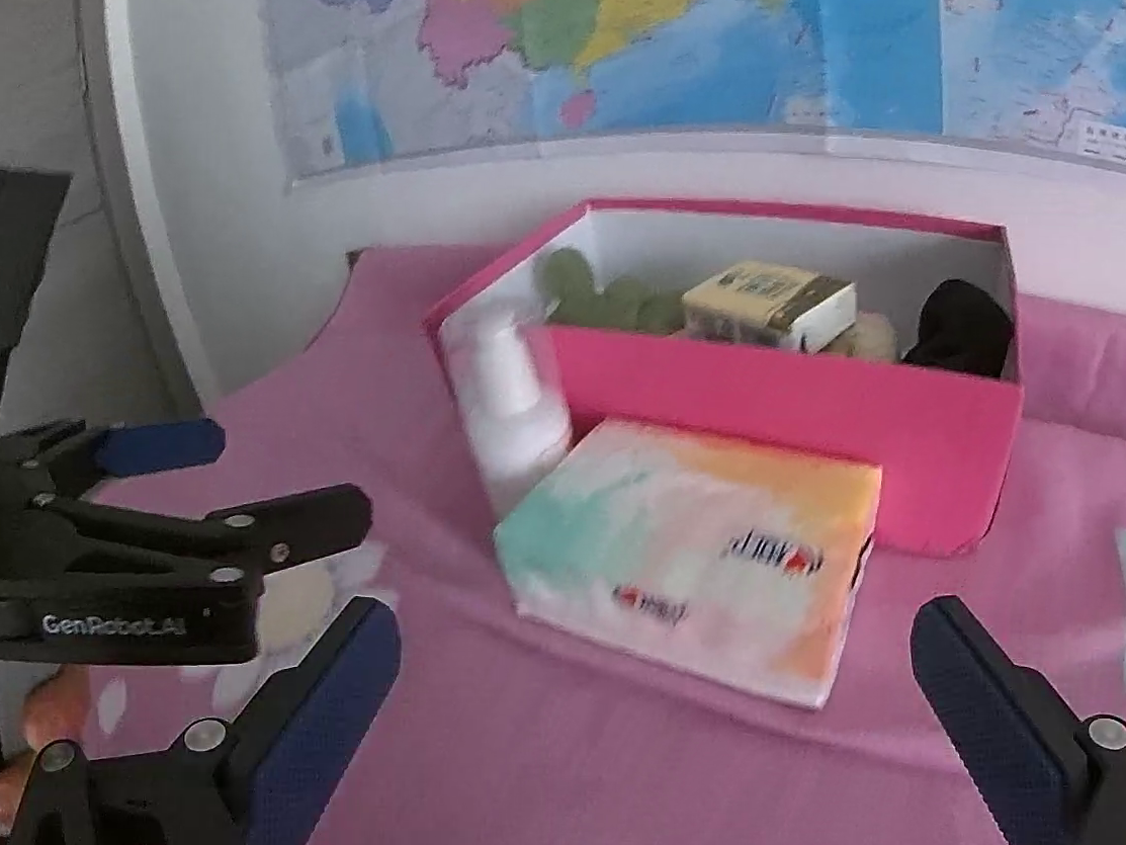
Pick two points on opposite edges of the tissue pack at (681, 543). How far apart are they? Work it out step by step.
Real span ≈ 9.0 cm
Opposite edges: (651, 659), (709, 436)
Span in the image = √((709 − 651)² + (659 − 436)²) = 230 px
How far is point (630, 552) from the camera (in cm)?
20.6
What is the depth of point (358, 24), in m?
0.501
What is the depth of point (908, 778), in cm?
17.0
